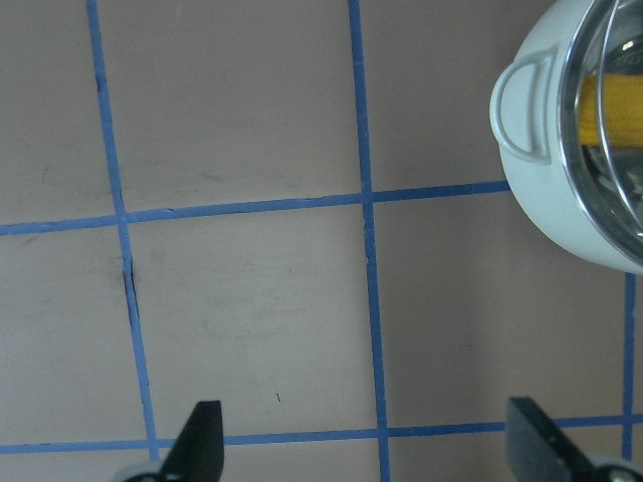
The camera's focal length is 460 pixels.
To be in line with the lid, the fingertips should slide 17.3 cm right.
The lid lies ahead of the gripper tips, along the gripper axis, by 16.5 cm.
